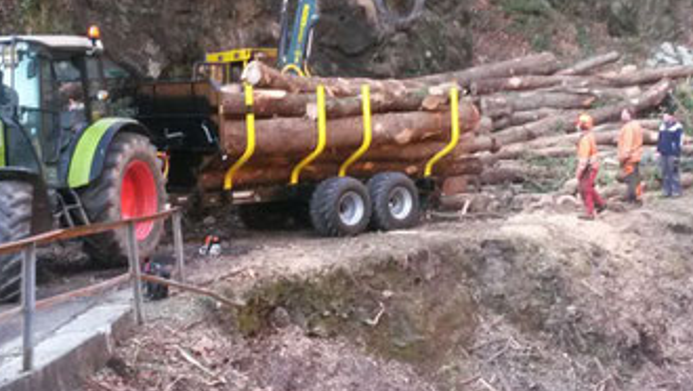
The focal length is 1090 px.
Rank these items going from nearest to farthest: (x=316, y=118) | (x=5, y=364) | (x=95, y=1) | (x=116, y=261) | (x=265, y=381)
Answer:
(x=5, y=364) → (x=265, y=381) → (x=116, y=261) → (x=316, y=118) → (x=95, y=1)

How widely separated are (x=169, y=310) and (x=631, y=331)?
4.74 metres

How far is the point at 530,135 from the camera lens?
17769 mm

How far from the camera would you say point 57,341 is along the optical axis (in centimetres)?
634

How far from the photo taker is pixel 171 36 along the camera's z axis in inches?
657

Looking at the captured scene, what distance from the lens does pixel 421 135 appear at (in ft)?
40.4

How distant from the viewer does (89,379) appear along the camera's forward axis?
6.26 metres

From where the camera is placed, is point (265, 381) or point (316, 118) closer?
point (265, 381)

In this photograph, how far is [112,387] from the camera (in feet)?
20.7

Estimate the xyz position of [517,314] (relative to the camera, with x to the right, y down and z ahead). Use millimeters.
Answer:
(1569, 1080, 10024)

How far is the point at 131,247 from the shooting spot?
23.6 ft

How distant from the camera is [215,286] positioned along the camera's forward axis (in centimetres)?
818

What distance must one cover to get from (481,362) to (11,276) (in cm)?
389

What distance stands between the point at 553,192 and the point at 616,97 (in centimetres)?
570

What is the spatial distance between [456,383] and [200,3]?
9906mm

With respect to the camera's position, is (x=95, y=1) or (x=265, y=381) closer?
(x=265, y=381)

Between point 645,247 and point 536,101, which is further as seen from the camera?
point 536,101

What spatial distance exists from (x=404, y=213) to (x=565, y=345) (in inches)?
109

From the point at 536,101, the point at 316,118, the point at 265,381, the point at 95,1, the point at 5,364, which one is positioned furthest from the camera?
the point at 536,101

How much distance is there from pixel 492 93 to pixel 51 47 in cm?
1183

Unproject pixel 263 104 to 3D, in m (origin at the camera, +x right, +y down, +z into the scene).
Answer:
(-0.83, -0.92, 10.95)

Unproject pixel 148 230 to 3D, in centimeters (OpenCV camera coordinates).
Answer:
(-175, 30, 972)

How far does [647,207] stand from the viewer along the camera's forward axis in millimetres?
13616
